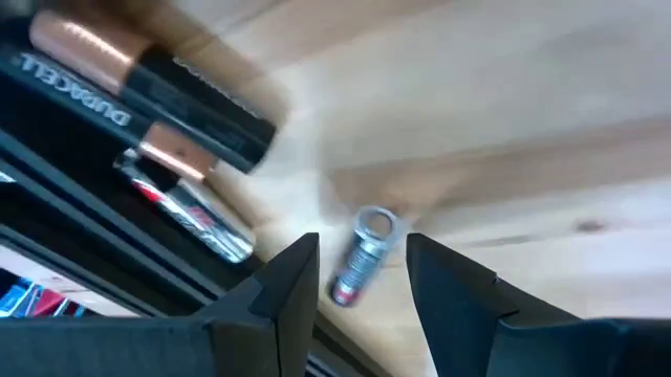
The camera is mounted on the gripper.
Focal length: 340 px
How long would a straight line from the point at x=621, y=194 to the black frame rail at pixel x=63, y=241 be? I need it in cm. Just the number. 17.5
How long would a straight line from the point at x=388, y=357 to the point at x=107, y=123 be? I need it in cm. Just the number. 20.2
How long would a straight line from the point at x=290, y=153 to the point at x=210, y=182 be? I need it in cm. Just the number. 3.2
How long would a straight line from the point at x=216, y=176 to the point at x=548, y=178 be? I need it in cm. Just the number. 9.2
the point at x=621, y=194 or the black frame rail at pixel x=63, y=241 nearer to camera point at x=621, y=194
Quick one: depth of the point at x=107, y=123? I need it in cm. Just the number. 7.3
